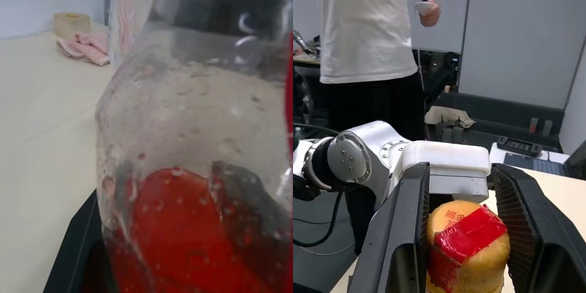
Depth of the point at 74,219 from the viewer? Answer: About 0.077 meters
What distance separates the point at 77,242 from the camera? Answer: About 0.064 meters
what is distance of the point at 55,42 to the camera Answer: About 0.628 meters
